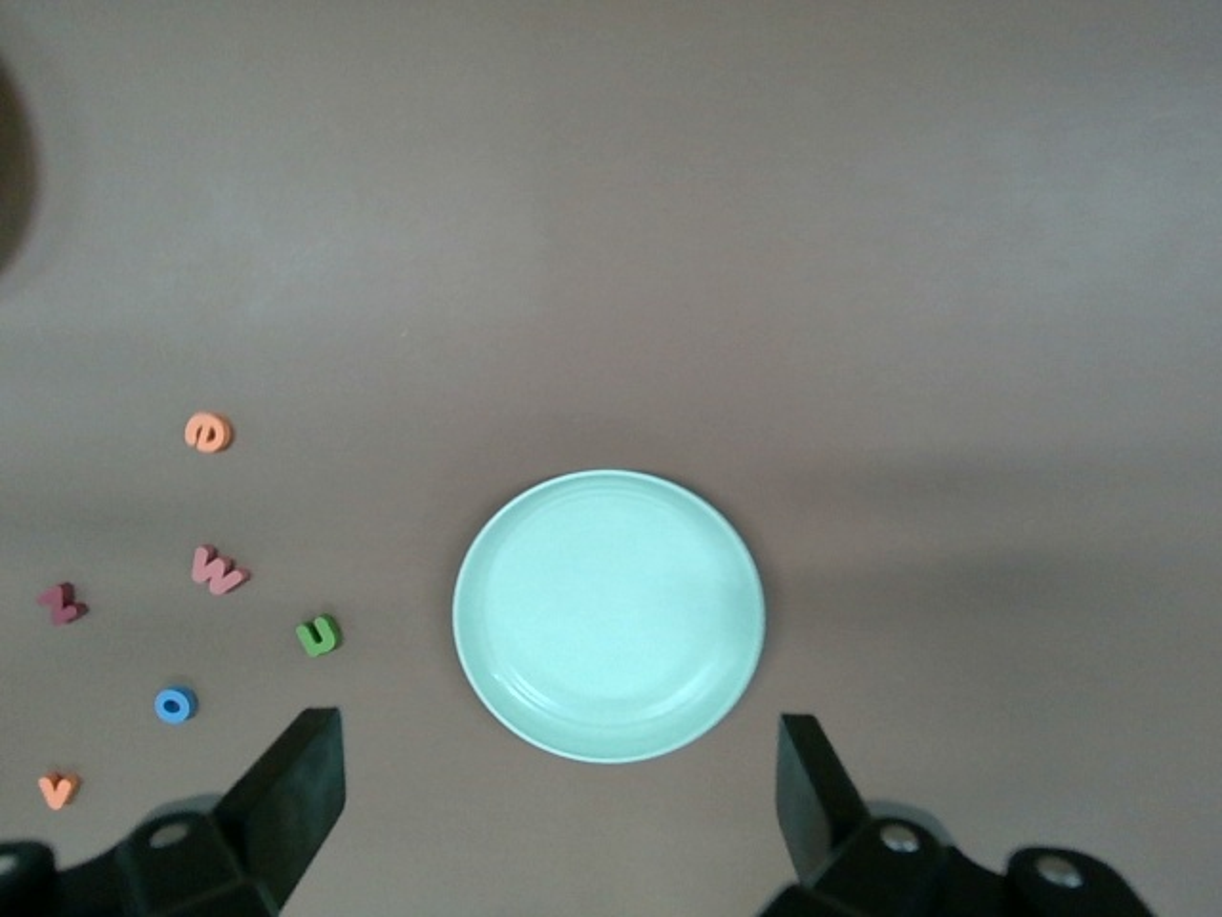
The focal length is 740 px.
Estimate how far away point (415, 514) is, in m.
0.493
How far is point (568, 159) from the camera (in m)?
0.450
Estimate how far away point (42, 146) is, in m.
0.458
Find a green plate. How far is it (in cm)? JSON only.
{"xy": [608, 616], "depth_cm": 49.6}
